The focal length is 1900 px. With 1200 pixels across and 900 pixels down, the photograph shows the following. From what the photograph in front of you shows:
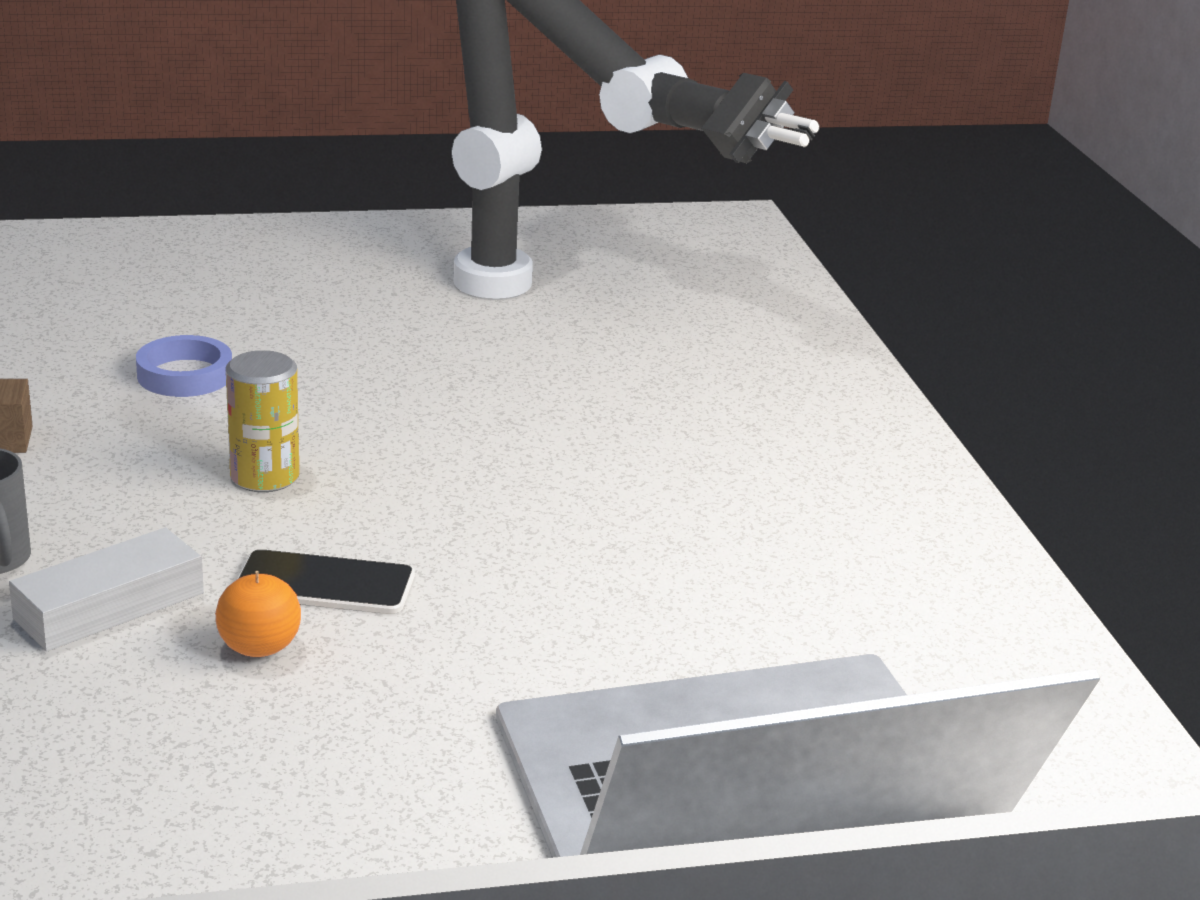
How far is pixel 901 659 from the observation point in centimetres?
162.4

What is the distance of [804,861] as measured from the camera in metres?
1.159

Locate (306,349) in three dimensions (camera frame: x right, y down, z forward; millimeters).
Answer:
(-321, -110, 2086)

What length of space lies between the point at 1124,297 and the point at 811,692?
3.310m

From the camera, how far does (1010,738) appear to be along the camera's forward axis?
1.305 meters

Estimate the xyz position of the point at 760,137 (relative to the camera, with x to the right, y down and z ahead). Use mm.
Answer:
(166, -323, 1966)

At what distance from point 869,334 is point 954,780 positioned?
3.090 ft

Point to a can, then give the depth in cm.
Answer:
(263, 420), 176.9 cm

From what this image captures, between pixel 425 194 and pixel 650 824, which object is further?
pixel 425 194

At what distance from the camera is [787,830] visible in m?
1.333

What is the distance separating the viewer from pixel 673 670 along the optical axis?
1591 mm

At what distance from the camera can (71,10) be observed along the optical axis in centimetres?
500.8

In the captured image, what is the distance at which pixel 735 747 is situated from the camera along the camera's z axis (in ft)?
3.982

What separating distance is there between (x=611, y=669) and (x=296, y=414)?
1.384 ft

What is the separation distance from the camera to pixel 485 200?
218.7 cm

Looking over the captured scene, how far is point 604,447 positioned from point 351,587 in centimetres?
36.8

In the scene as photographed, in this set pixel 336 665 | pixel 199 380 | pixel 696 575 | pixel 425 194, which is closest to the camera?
pixel 336 665

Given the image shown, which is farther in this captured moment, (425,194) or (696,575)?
(425,194)
